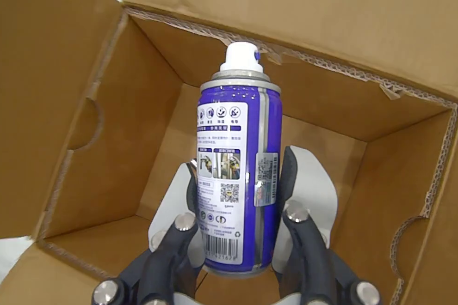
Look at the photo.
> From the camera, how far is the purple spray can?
Approx. 0.097 m
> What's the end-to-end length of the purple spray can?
Approx. 0.110 m
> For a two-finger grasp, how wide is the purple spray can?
Approx. 0.039 m
